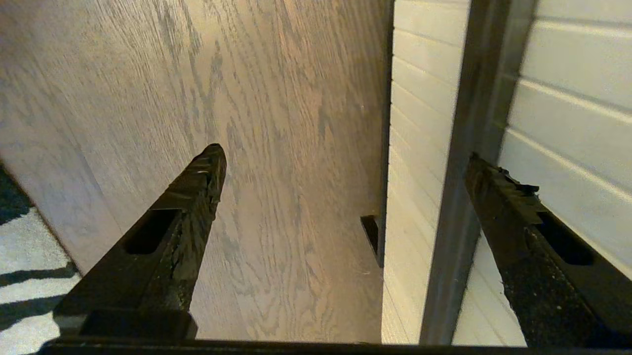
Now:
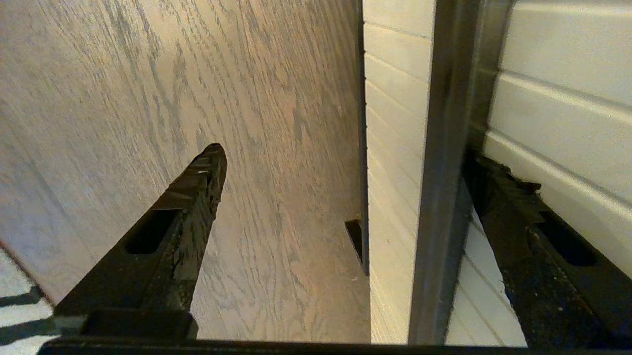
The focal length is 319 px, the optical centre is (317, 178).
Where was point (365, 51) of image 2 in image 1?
[393, 54]
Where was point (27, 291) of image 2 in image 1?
[64, 265]
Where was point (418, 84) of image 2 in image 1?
[445, 86]
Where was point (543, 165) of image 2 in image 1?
[555, 156]
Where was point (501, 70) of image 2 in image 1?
[522, 76]
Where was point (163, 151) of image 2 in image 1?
[196, 141]
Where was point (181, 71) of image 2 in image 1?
[218, 67]
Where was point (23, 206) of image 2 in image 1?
[66, 186]
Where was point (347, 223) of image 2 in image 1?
[363, 218]
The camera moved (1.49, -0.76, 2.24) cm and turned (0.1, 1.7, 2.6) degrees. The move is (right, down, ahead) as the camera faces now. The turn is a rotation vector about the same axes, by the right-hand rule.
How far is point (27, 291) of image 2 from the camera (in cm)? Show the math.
Same point in image 1: (64, 265)
Lens distortion: small
Without the rotation = (64, 265) rotated by (-0.1, -1.7, -2.6) degrees = (52, 280)
Disparity in x = 52 - 27 = 25 px
Pixels from centre = 52 - 317 = -265 px
Depth = (focal length * move right - pixels from centre * move ahead) / disparity = (319 * 1.49 - (-265) * 2.24) / 25 = (475.31 - (-593.6)) / 25 = 1068.91 / 25 = 42.8 cm
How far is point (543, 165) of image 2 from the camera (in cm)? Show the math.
Same point in image 1: (555, 156)
Lens distortion: small
Without the rotation = (555, 156) rotated by (-0.1, -1.7, -2.6) degrees = (539, 147)
Disparity in y = 147 - 165 = -18 px
Pixels from centre = 147 - 178 = -31 px
Depth = (focal length * move down - pixels from centre * move ahead) / disparity = (319 * (-0.76) - (-31) * 2.24) / (-18) = (-242.44 - (-69.44)) / (-18) = -173 / (-18) = 9.6 cm
